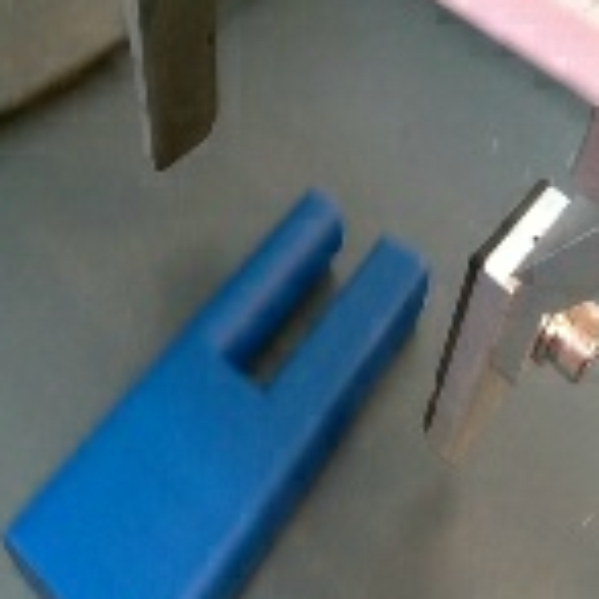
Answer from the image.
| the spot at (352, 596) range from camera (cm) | 12.6 |
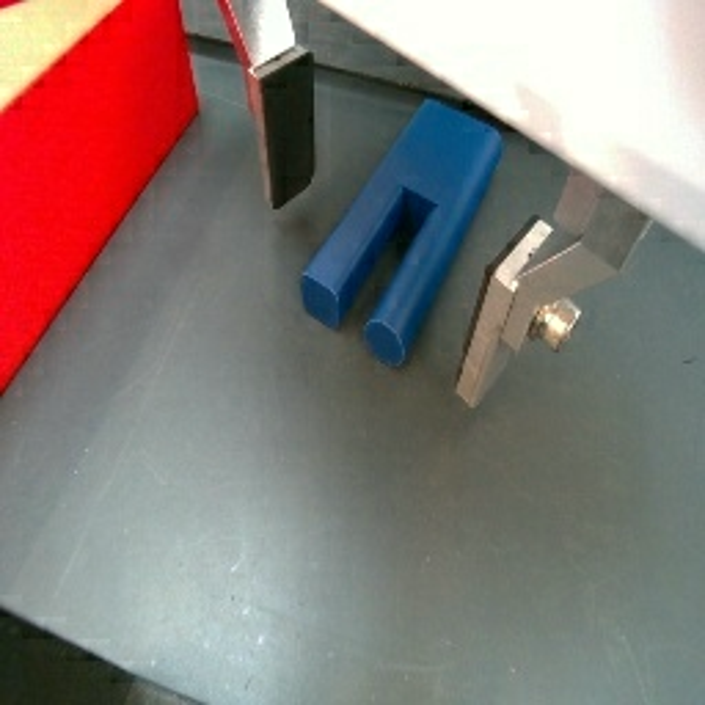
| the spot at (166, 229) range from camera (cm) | 17.1 |
